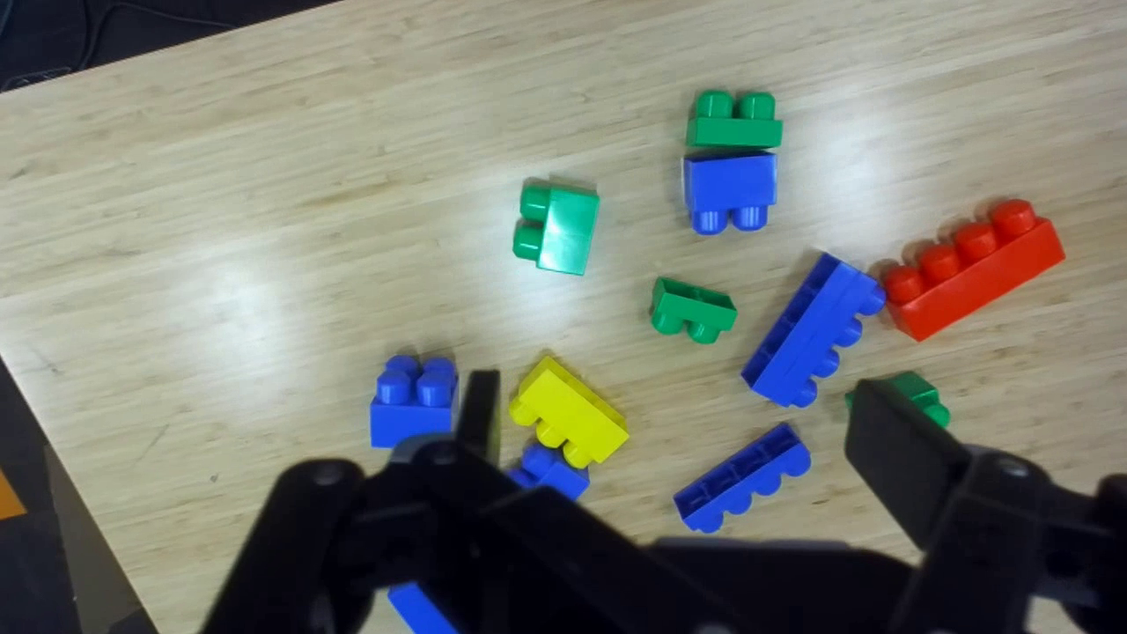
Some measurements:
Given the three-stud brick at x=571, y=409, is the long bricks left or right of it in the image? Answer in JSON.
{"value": "right"}

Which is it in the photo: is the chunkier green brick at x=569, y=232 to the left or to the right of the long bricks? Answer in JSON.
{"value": "left"}

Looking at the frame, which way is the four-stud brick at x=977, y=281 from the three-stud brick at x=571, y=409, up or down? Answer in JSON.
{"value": "up"}

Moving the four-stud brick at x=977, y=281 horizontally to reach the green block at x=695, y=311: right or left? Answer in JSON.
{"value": "left"}

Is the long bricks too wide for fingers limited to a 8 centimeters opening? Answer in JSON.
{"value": false}

